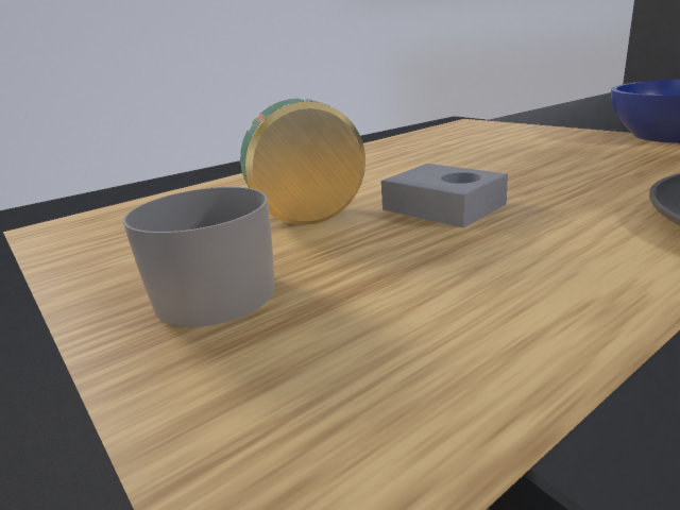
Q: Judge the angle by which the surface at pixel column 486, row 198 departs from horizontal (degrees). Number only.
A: 90
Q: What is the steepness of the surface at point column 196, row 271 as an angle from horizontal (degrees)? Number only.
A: 87
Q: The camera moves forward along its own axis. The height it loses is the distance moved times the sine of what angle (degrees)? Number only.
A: 24
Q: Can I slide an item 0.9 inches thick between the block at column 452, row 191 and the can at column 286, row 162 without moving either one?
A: no
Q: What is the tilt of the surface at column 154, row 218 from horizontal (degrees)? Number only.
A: 88
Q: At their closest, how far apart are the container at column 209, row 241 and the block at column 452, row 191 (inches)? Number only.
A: 4.8
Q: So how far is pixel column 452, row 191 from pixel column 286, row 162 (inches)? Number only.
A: 4.4
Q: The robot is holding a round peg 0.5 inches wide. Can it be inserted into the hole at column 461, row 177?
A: yes
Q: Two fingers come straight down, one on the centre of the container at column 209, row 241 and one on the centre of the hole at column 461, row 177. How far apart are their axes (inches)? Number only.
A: 7.5
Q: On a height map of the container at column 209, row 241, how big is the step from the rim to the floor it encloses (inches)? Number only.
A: 1.8
